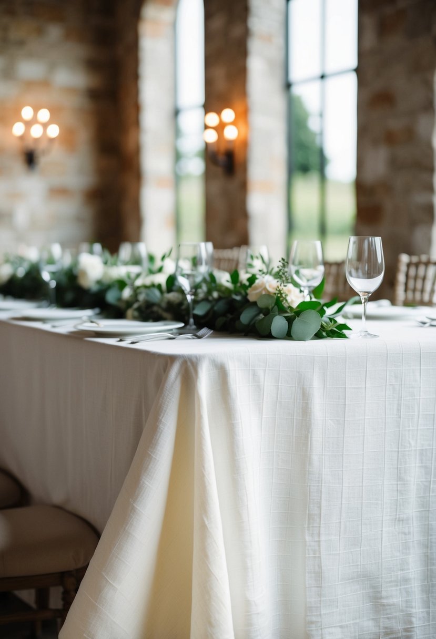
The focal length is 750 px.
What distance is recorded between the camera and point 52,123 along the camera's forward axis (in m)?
7.88

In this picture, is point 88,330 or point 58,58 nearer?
point 88,330

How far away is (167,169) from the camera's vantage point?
8062 mm

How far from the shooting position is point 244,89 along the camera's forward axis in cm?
647

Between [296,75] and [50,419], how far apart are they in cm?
544

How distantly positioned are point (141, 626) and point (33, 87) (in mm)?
7247

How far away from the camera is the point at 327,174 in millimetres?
6359

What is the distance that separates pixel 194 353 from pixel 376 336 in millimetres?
473

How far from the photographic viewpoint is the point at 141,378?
1.50 metres

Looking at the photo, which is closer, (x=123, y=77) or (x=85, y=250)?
(x=85, y=250)

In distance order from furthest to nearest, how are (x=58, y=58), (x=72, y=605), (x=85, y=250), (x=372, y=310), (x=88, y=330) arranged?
1. (x=58, y=58)
2. (x=85, y=250)
3. (x=372, y=310)
4. (x=88, y=330)
5. (x=72, y=605)

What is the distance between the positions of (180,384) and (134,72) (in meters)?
7.14

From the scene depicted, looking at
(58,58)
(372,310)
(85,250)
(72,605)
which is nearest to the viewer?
(72,605)

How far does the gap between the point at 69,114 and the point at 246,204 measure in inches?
103

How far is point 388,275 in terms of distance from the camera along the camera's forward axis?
17.2 ft

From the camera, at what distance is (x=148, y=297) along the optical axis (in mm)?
2186

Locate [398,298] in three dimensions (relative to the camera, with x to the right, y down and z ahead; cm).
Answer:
(101, -12, 419)

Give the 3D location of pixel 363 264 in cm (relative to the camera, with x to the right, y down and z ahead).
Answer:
(32, -12, 166)

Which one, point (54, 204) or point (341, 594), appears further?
point (54, 204)

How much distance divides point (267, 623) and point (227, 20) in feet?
20.0

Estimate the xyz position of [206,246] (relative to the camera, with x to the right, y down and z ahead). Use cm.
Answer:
(-3, -19, 190)

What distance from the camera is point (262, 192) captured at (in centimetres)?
662

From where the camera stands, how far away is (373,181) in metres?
5.35
